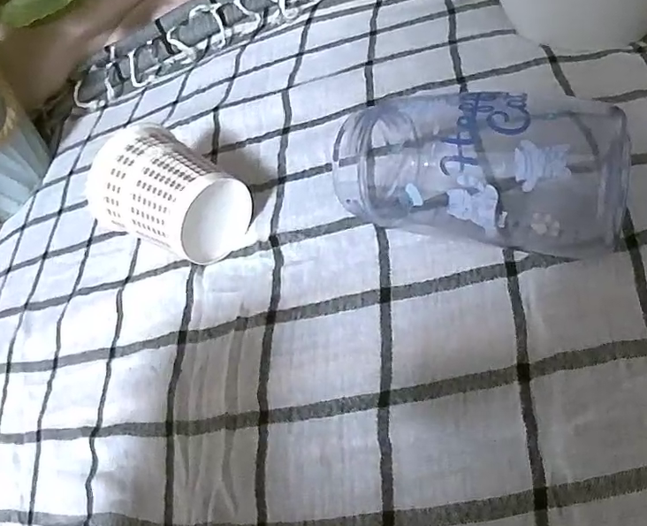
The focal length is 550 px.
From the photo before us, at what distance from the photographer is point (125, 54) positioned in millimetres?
539

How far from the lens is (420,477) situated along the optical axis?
0.195 meters

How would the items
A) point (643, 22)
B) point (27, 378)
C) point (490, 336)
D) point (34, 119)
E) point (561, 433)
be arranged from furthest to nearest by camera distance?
point (34, 119) > point (27, 378) > point (643, 22) > point (490, 336) > point (561, 433)

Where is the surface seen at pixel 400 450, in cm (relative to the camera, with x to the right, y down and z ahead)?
(3.0, 7.4, 20.5)

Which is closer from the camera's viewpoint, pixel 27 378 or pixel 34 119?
pixel 27 378

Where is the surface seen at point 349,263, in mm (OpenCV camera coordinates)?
(13, 1, 274)

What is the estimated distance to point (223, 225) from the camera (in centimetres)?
30.6

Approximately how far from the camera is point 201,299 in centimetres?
30.3

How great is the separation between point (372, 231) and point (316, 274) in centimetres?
3.6

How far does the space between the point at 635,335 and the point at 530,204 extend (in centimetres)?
6.9

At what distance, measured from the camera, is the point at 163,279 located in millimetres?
325

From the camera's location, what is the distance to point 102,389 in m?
0.302

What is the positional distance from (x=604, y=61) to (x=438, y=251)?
181 mm

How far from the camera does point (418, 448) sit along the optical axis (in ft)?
0.664

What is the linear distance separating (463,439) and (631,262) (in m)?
0.109

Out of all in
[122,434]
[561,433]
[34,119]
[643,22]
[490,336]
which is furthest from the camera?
[34,119]

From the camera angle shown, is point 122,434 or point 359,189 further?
point 122,434

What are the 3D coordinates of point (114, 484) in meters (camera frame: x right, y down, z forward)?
(-0.116, 0.107, 0.257)

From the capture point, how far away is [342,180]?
244mm

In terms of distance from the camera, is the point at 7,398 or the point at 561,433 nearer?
the point at 561,433

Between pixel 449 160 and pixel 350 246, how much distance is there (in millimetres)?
87

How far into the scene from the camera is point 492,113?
20.2 cm

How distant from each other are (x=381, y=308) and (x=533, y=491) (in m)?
0.109
